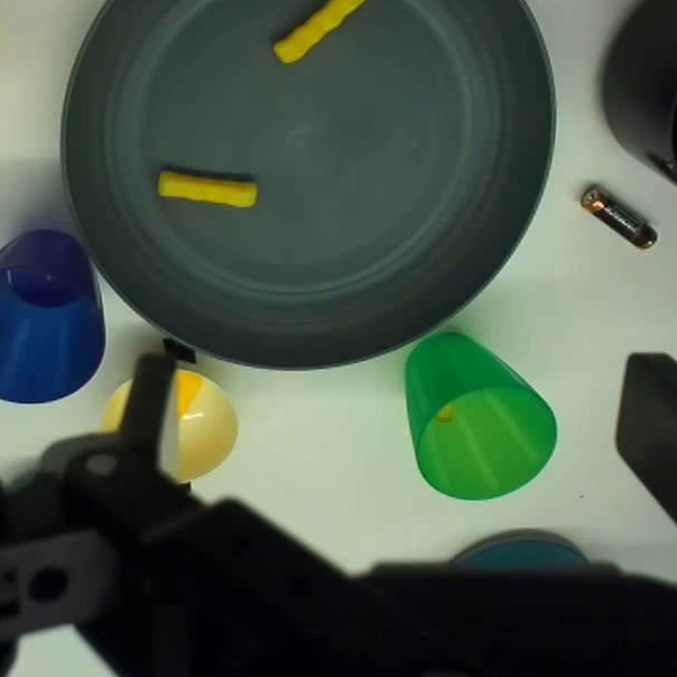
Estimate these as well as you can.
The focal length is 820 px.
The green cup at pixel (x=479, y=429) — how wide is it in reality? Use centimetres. About 9.6 centimetres.
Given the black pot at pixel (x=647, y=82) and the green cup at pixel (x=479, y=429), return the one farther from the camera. The green cup, I'd say.
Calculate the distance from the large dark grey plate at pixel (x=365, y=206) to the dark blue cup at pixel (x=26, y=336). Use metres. Around 0.200 metres.
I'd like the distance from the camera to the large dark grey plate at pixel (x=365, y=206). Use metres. Depth: 0.467 metres.
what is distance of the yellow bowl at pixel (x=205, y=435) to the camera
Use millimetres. It's about 509 millimetres away.
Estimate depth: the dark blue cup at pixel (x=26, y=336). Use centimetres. The camera is 41.7 centimetres from the dark blue cup at pixel (x=26, y=336).
